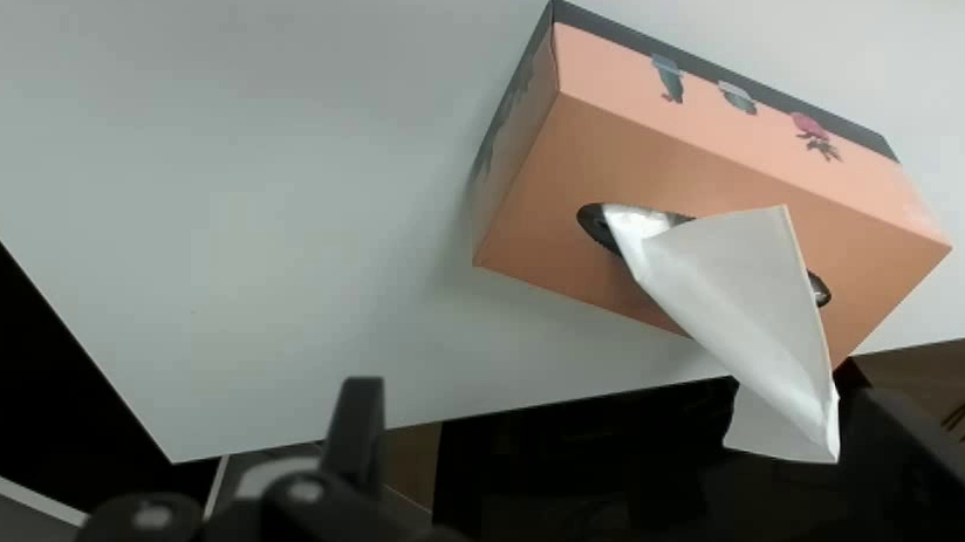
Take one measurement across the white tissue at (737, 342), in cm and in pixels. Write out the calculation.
Actual size ≈ 12.8 cm
Edges: (698, 218), (774, 456)
Size in the image = √((774 - 698)² + (456 - 218)²) = 250 px
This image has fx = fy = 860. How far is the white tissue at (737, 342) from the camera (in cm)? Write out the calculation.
Depth = focal length · actual size / size in the image = 860 · 12.8 / 250 = 44.0 cm
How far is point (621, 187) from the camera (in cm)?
44.7
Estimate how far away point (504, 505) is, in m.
0.892
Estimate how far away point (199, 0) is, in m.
0.514
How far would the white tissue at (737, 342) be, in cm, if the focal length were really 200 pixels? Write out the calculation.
Depth = focal length · actual size / size in the image = 200 · 12.8 / 250 = 10.2 cm
